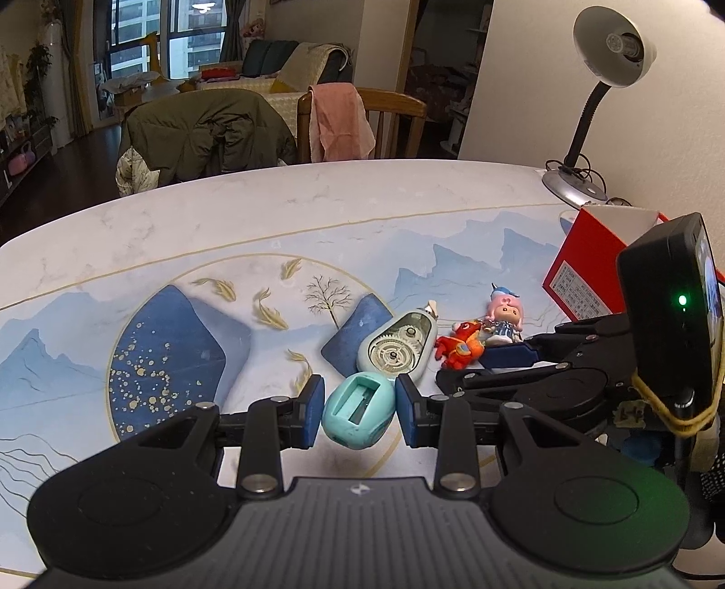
Please report the distance between the lens and the teal egg-shaped sharpener at pixel x=358, y=412.
1) 3.3cm
2) 13.7cm
3) 8.5cm
4) 5.3cm
2)
Does the teal egg-shaped sharpener at pixel x=358, y=412 fit in 1cm of space side to side?
1) Yes
2) No
2)
